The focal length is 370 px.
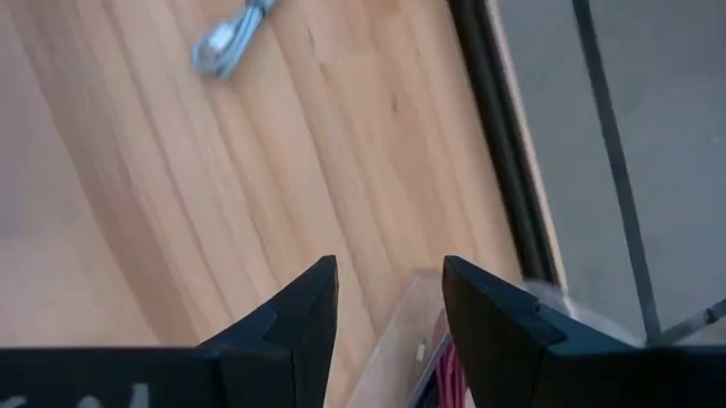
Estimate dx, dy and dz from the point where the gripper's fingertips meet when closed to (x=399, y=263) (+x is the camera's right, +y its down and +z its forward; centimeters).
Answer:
(2.0, 2.5, 17.3)

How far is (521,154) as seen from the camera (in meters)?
0.285

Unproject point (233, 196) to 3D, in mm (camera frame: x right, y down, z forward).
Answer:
(-86, -7, 249)

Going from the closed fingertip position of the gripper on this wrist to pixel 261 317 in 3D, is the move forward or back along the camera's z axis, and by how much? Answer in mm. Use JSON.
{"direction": "back", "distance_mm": 42}

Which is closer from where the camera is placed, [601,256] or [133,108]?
[133,108]

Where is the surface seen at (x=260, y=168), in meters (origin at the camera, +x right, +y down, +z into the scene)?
(-0.068, -0.026, 0.252)

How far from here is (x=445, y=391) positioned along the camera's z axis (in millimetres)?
265

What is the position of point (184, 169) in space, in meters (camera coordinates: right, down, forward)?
(-0.115, -0.024, 0.240)

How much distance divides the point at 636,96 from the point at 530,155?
1500mm

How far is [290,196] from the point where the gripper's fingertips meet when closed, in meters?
0.163

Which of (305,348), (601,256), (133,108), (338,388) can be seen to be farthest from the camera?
(601,256)

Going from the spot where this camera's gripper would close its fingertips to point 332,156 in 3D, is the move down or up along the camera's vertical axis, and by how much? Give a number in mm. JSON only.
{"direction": "up", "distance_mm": 54}

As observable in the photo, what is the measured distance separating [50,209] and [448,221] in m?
0.267

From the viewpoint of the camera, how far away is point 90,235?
0.229m

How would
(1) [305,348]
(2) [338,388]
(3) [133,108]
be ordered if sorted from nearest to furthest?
(1) [305,348], (3) [133,108], (2) [338,388]

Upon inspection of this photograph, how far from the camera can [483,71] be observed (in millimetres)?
276

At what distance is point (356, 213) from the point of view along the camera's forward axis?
271 millimetres

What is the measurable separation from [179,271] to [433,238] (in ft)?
0.601

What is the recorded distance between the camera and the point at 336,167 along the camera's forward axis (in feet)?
0.871

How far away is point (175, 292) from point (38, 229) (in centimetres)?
8.8

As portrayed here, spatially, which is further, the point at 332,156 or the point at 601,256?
the point at 601,256

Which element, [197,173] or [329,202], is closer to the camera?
[197,173]

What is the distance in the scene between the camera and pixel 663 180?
1468mm

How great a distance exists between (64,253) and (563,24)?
61.00 inches

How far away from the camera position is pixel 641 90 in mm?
1408

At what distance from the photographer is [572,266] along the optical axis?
137.4cm

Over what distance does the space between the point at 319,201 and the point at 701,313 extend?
6.706ft
